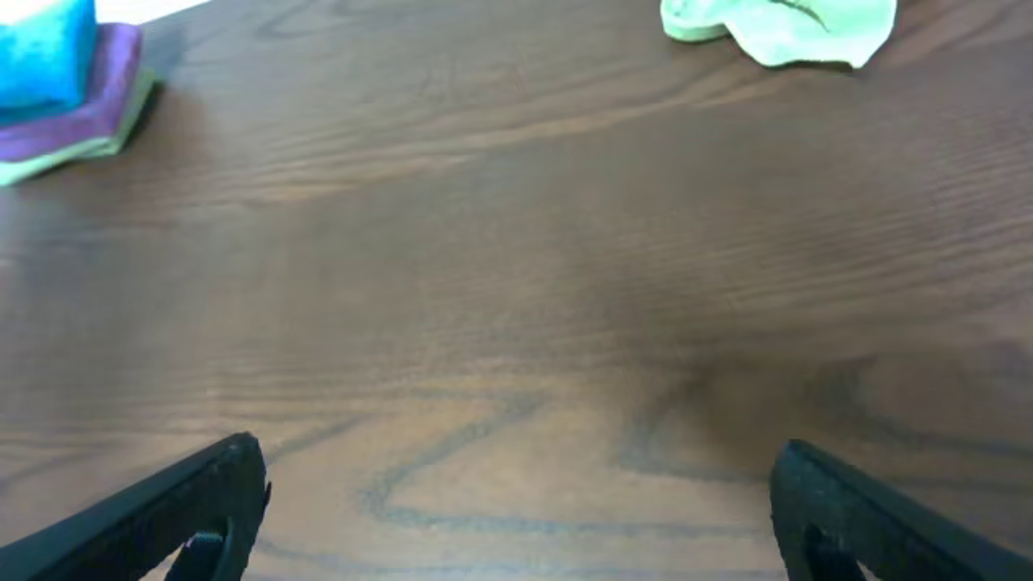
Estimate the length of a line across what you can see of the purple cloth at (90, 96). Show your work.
Physical size ≈ 15.3 cm
Edge pixels: (29, 159), (141, 45)
Apparent size = √((141 − 29)² + (159 − 45)²) = 160 px
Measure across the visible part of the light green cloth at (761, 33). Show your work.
Physical size ≈ 13.3 cm
Edge pixels: (665, 33), (888, 33)
Apparent size = 888 − 665 = 223 px
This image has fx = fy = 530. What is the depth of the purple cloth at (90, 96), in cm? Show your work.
Depth = focal length × physical size / apparent size = 530 × 15.3 / 160 = 50.7 cm
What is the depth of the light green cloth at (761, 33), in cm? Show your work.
Depth = focal length × physical size / apparent size = 530 × 13.3 / 223 = 31.6 cm
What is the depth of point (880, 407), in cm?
23.4
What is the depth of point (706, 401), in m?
0.255
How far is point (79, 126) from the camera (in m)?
0.475
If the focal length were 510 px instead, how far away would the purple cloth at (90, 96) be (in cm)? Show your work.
Depth = focal length × physical size / apparent size = 510 × 15.3 / 160 = 48.8 cm
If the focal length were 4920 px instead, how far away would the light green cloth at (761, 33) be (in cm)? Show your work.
Depth = focal length × physical size / apparent size = 4920 × 13.3 / 223 = 293.4 cm
